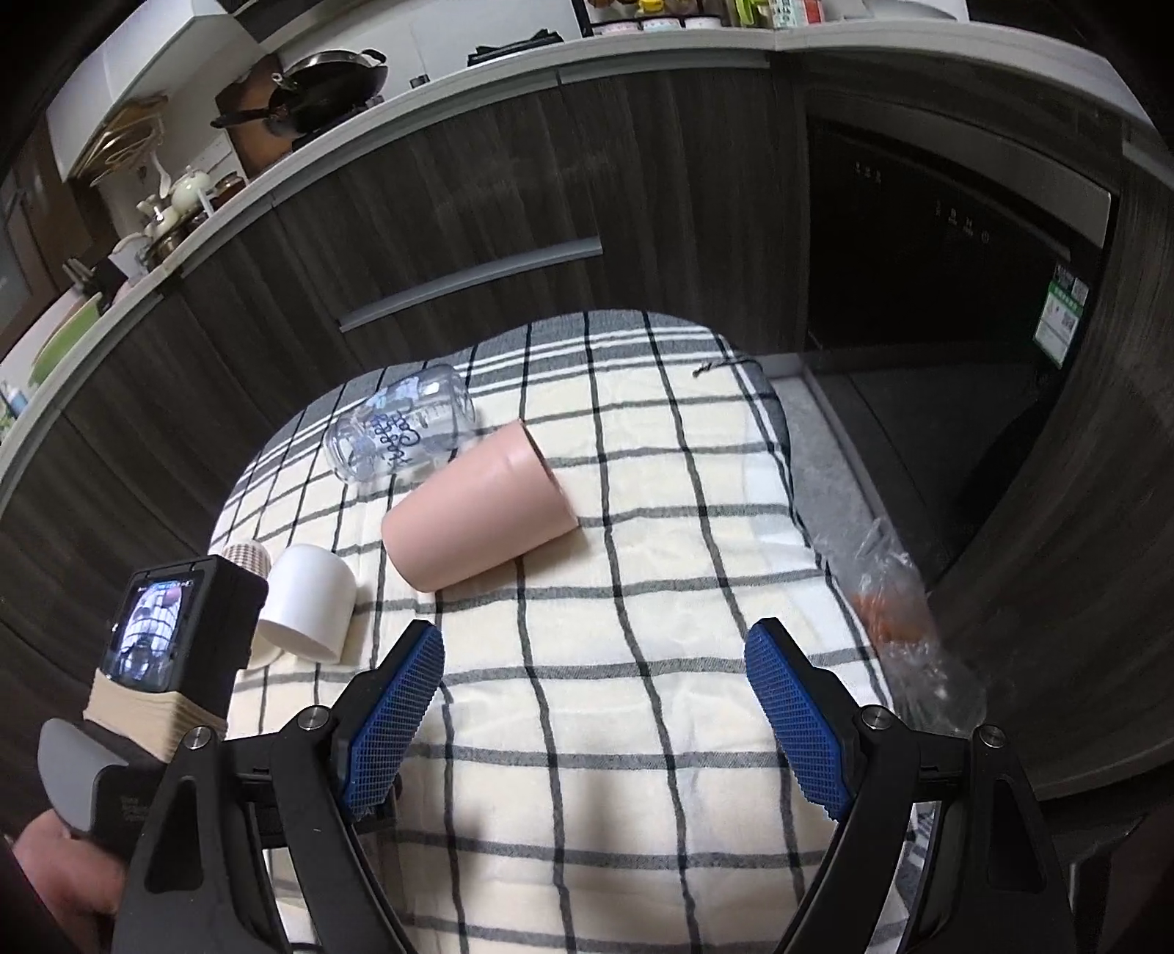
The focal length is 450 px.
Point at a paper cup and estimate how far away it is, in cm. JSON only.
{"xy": [495, 505], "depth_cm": 23.8}
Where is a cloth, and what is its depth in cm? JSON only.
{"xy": [601, 789], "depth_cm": 18.7}
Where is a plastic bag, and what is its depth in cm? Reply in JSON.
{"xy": [939, 693], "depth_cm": 41.2}
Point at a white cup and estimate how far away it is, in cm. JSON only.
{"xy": [307, 610], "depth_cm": 22.7}
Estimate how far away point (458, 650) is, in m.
0.251
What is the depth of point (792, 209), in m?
0.656
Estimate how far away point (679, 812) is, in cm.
17.3
